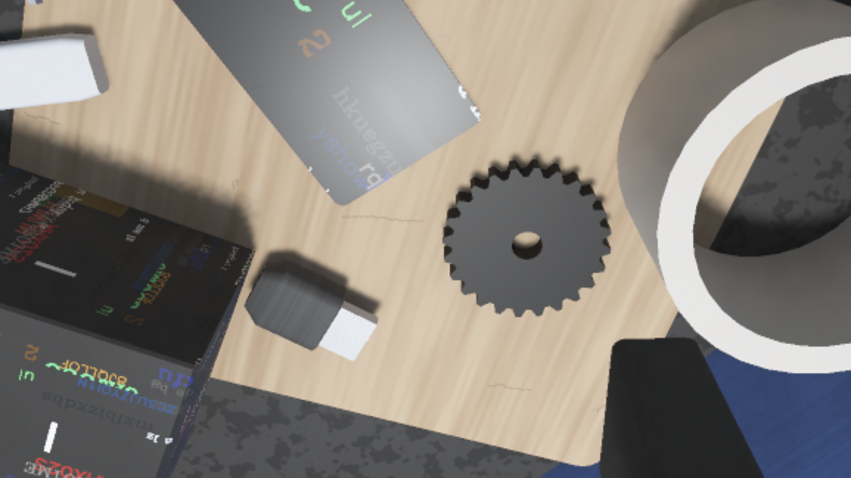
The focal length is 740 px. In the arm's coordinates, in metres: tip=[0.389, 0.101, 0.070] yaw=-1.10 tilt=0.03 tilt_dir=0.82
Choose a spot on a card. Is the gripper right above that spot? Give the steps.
Card: pixel (320, 39)
Spot straight below the gripper: (380, 70)
Offset right in the picture: about -0.017 m
Offset up in the picture: about 0.009 m
Picture right, in the arm's axes = (cos(yaw), sin(yaw)) = (cos(-1.10), sin(-1.10)) = (0.454, -0.891)
Picture up, in the arm's axes = (-sin(yaw), cos(yaw)) = (0.891, 0.454)
Move = offset right * picture right + offset up * picture up = -0.017 * (0.454, -0.891) + 0.009 * (0.891, 0.454) = (0.000, 0.019) m
Target = tip + move = (0.389, 0.101) + (0.000, 0.019) = (0.389, 0.120) m
Length of the move = sqrt(0.000^2 + 0.019^2) = 0.019 m
Lined up (within 0.02 m)? 0.019 < 0.02, so yes
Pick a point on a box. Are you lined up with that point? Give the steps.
Box: pixel (96, 343)
Spot straight below the gripper: (380, 70)
Offset right in the picture: about -0.066 m
Offset up in the picture: about -0.053 m
Picture right, in the arm's axes = (cos(yaw), sin(yaw)) = (cos(-1.10), sin(-1.10)) = (0.454, -0.891)
Picture up, in the arm's axes = (-sin(yaw), cos(yaw)) = (0.891, 0.454)
Move = offset right * picture right + offset up * picture up = -0.066 * (0.454, -0.891) + (-0.053) * (0.891, 0.454) = (-0.077, 0.035) m
Target = tip + move = (0.389, 0.101) + (-0.077, 0.035) = (0.312, 0.136) m
Length of the move = sqrt((-0.077)^2 + 0.035^2) = 0.085 m
Lined up (within 0.02 m)? 0.085 >= 0.02, so no
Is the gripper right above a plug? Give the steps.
Plug: pixel (308, 310)
Spot straight below the gripper: (380, 70)
Offset right in the picture: about -0.025 m
Offset up in the picture: about -0.075 m
Picture right, in the arm's axes = (cos(yaw), sin(yaw)) = (cos(-1.10), sin(-1.10)) = (0.454, -0.891)
Picture up, in the arm's axes = (-sin(yaw), cos(yaw)) = (0.891, 0.454)
Move = offset right * picture right + offset up * picture up = -0.025 * (0.454, -0.891) + (-0.075) * (0.891, 0.454) = (-0.078, -0.012) m
Target = tip + move = (0.389, 0.101) + (-0.078, -0.012) = (0.311, 0.089) m
Length of the move = sqrt((-0.078)^2 + (-0.012)^2) = 0.079 m
Lined up (within 0.02 m)? 0.079 >= 0.02, so no
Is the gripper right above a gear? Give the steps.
Gear: pixel (513, 214)
Spot straight below the gripper: (380, 70)
Offset right in the picture: about 0.039 m
Offset up in the picture: about -0.044 m
Picture right, in the arm's axes = (cos(yaw), sin(yaw)) = (cos(-1.10), sin(-1.10)) = (0.454, -0.891)
Picture up, in the arm's axes = (-sin(yaw), cos(yaw)) = (0.891, 0.454)
Move = offset right * picture right + offset up * picture up = 0.039 * (0.454, -0.891) + (-0.044) * (0.891, 0.454) = (-0.021, -0.055) m
Target = tip + move = (0.389, 0.101) + (-0.021, -0.055) = (0.368, 0.046) m
Length of the move = sqrt((-0.021)^2 + (-0.055)^2) = 0.059 m
Lined up (within 0.02 m)? 0.059 >= 0.02, so no
